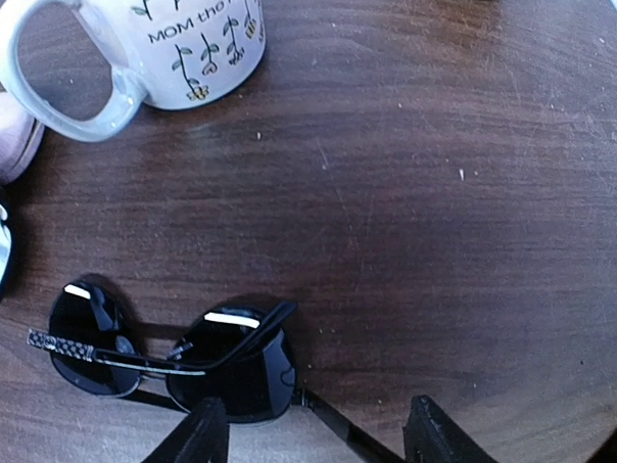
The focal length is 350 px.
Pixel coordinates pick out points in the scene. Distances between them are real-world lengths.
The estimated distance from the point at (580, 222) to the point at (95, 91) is 31.1 centimeters.
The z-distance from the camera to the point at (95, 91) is 18.2 centimeters.
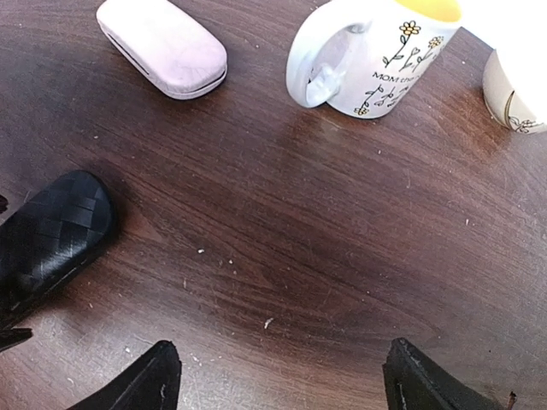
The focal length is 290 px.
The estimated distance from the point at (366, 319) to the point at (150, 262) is 15.9 centimeters.
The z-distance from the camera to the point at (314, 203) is 21.2 centimeters.
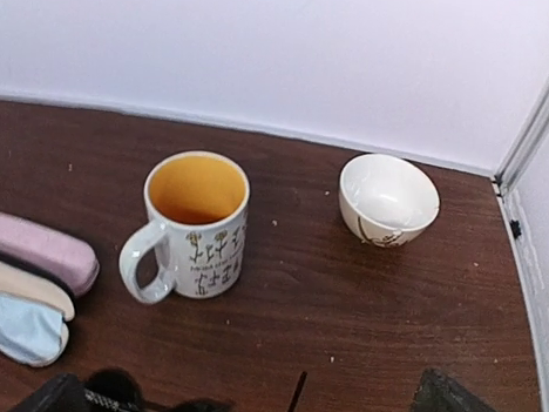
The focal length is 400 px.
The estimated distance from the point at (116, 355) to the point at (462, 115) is 54.8 centimeters.
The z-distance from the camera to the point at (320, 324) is 38.4 centimeters.
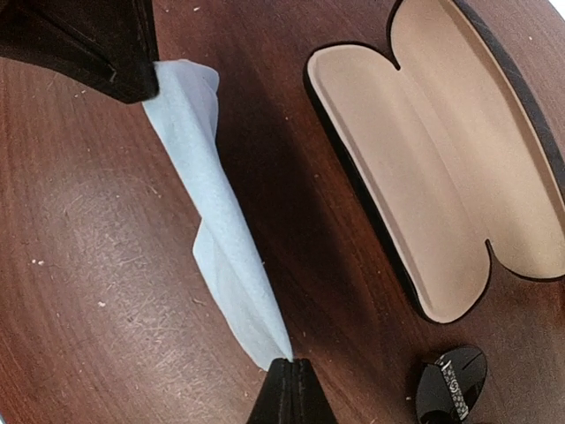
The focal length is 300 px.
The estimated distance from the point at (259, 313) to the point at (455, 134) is 13.2 centimeters.
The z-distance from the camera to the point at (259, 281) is 9.3 centimeters.
